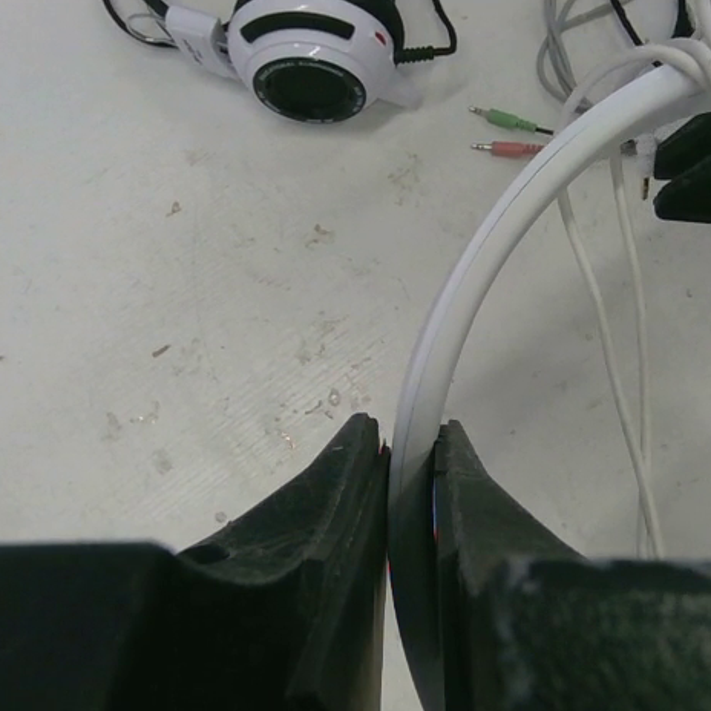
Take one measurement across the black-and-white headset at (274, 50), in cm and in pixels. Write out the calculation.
Real span ~ 15.9 cm
Edge pixels: (180, 50), (435, 50)
Span in pixels = 435 - 180 = 255 px
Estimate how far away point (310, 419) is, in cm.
41.8
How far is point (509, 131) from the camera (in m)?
0.454
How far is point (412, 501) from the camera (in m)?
0.122
